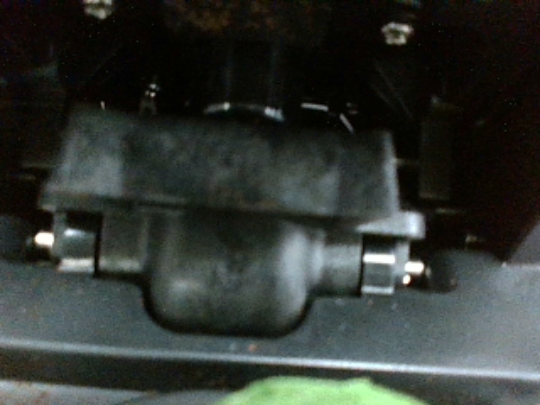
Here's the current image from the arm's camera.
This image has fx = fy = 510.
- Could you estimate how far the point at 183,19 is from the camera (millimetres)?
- 67 mm.
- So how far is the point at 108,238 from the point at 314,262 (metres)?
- 0.029 m.
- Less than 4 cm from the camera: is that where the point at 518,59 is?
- No.
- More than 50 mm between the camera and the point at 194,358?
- Yes.
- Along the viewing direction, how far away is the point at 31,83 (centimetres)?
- 8.3 cm.
